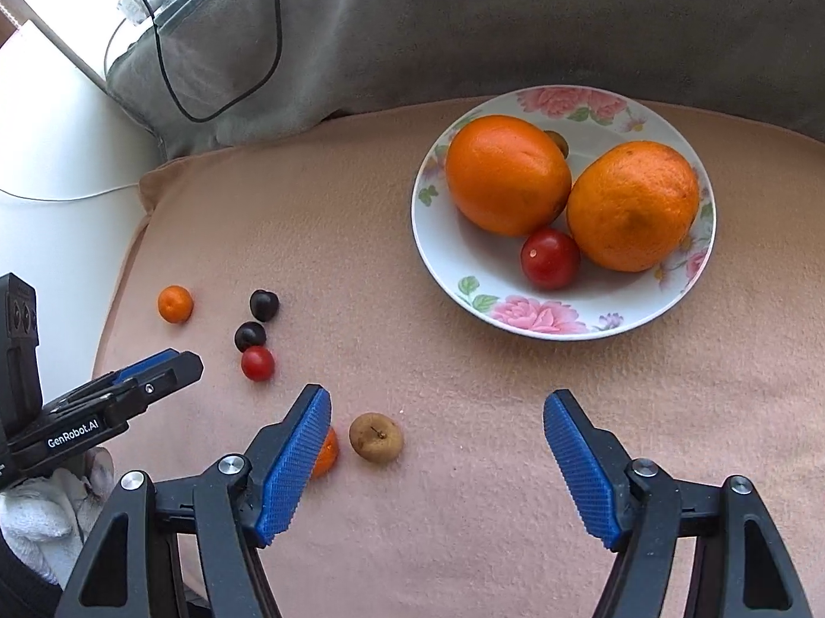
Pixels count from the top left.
Suppose a life-size photo of the floral white plate at (475, 264) is scaled to the real-world size of the cherry tomato at (551, 254). Does it get enlarged? -> no
Which direction, left or right, must x grow across the image so that the small brown longan at (376, 438) gets a smaller x than the cherry tomato at (551, 254)? -> right
If I'm setting the floral white plate at (475, 264) down, will it need more room than the cherry tomato at (551, 254)? -> yes
If we cropped this photo down to only its left half, would the cherry tomato at (551, 254) still be in it? -> no
